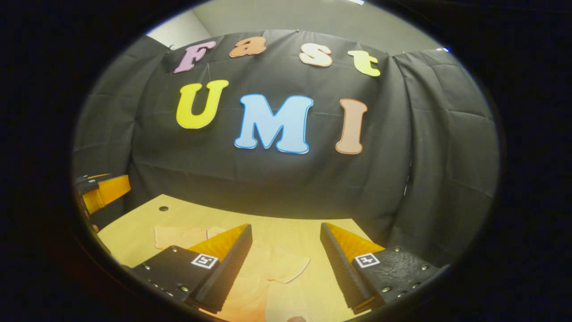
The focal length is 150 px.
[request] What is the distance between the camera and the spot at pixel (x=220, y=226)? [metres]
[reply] It's about 0.489 m away.
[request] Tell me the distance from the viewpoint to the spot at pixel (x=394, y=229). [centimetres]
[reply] Estimated at 54.1 cm.
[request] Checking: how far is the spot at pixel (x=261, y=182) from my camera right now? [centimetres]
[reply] It's 64.3 cm away.
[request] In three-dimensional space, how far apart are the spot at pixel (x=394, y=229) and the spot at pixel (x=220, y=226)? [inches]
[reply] Roughly 34.6 in in a straight line.
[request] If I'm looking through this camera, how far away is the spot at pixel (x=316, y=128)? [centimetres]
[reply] About 61.4 cm from the camera.
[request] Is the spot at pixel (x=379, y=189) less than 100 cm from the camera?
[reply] Yes
